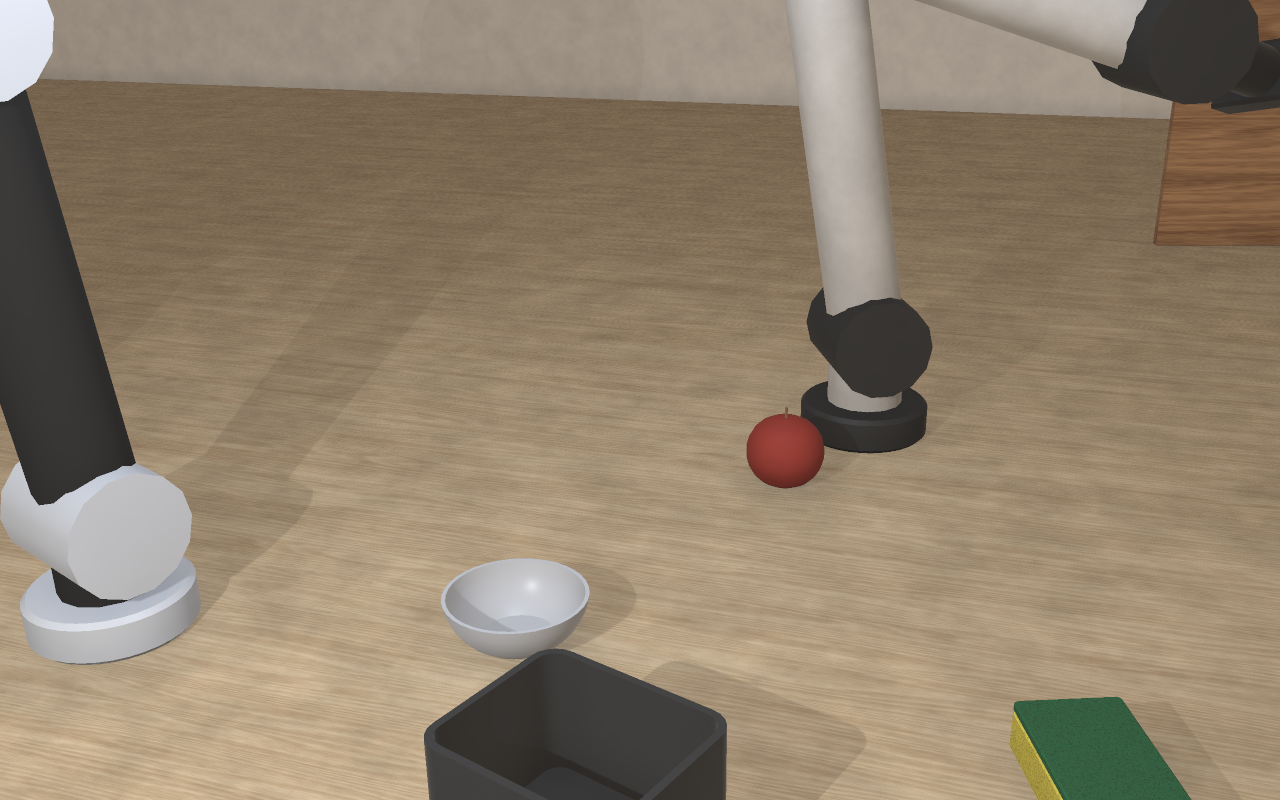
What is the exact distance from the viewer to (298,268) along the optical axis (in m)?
1.936

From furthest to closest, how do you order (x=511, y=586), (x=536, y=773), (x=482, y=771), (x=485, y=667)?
(x=511, y=586) > (x=485, y=667) > (x=536, y=773) > (x=482, y=771)

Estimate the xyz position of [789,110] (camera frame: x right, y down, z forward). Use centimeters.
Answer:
(38.3, -74.1, 327.0)

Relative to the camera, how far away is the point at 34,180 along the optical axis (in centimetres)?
83.3

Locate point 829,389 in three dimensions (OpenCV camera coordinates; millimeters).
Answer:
(193, -11, 1302)

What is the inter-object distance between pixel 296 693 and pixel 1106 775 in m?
0.538

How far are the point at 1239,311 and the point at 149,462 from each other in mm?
1350

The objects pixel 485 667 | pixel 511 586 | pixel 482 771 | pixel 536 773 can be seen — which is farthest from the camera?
pixel 511 586

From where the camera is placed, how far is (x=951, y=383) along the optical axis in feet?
4.745

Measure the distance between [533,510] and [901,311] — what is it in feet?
1.311

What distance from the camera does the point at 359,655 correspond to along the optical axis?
3.096ft

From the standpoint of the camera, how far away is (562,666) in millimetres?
786

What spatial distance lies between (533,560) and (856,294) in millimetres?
441

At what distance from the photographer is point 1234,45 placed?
1.054 metres

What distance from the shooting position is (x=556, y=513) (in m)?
1.156

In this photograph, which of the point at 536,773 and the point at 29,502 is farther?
the point at 29,502

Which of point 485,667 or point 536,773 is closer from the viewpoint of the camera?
point 536,773

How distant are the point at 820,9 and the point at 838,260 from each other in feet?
0.769

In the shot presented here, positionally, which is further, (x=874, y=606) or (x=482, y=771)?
(x=874, y=606)

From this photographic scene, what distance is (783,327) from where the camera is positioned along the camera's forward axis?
5.383ft

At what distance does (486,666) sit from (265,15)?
3.254 metres

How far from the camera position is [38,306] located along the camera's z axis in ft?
2.794

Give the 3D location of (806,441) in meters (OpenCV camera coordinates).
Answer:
(0.152, 0.038, 1.165)
